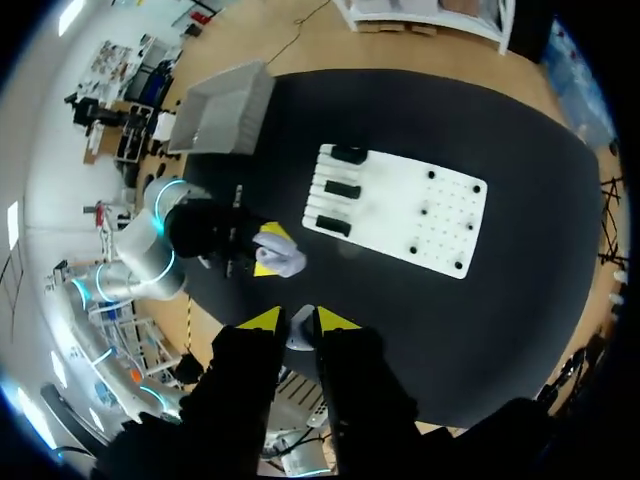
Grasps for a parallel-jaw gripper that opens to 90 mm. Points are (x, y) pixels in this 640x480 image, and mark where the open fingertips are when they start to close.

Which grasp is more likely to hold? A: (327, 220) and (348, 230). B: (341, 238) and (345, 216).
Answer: B

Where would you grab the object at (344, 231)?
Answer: [[334, 237], [341, 213]]

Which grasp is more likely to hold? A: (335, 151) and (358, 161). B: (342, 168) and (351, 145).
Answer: B

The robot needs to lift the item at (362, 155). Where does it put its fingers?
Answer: [[349, 170], [356, 145]]

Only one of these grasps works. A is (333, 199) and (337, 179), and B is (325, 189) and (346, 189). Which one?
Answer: A

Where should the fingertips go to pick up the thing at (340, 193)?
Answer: [[344, 203], [350, 179]]

